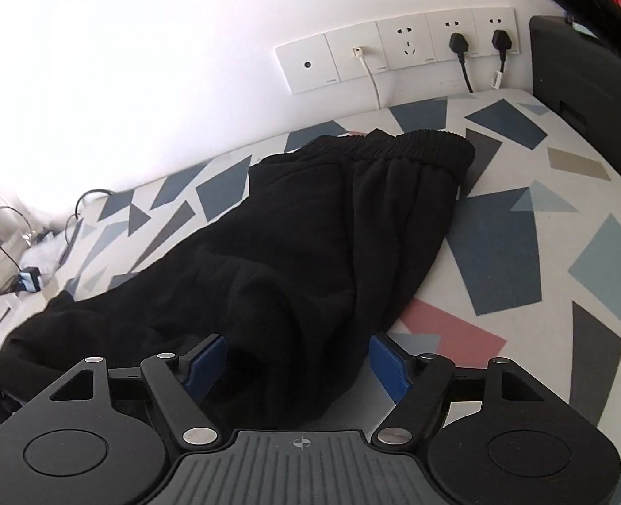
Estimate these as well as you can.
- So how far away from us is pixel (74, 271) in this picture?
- 53.3 centimeters.
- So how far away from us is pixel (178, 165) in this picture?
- 61.1 centimeters.
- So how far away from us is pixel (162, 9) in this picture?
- 38.8 centimeters.
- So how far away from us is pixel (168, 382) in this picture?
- 7.5 centimeters.
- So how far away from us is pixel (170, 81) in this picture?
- 48.3 centimeters.
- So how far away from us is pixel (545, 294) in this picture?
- 21.4 centimeters.
